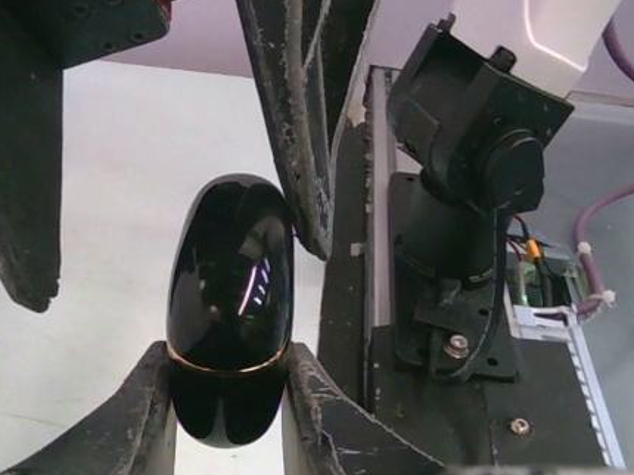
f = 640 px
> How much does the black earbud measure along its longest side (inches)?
approx. 2.1 inches
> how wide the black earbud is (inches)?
approx. 0.9 inches
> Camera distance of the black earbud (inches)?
approx. 4.5 inches
